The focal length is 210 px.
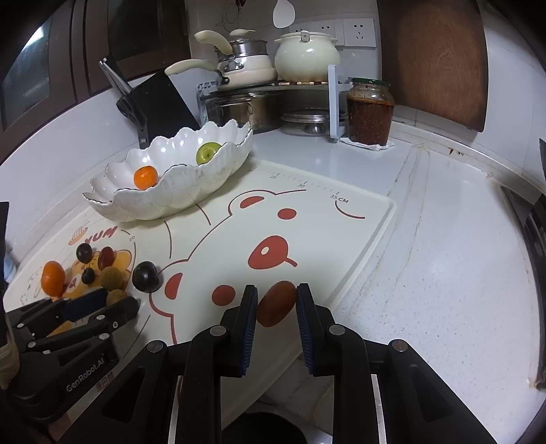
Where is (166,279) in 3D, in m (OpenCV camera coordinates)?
(-0.102, 0.041, 0.174)

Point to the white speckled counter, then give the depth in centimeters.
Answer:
[444,273], 14.7 centimeters

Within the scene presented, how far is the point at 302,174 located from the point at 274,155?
0.344 ft

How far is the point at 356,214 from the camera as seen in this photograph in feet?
0.72

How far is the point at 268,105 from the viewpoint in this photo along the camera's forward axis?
0.47 m

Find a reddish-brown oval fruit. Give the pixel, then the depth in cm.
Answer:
(275,307), 11.3 cm

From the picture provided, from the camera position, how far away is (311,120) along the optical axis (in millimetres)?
401

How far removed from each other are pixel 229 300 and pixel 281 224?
9.7 centimetres

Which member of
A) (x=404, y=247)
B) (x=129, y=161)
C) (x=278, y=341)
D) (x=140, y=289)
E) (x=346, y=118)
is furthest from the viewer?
(x=346, y=118)

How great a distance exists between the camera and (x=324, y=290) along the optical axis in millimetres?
153

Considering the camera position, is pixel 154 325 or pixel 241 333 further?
pixel 154 325

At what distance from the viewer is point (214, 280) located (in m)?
0.17

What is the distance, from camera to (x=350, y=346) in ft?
0.21

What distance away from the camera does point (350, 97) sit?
0.34 m

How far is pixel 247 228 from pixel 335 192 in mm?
119

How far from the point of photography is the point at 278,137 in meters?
0.46

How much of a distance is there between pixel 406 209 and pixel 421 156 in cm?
24.4

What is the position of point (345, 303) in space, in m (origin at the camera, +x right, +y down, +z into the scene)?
(0.051, 0.050, 0.144)

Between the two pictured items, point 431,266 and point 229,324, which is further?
point 431,266
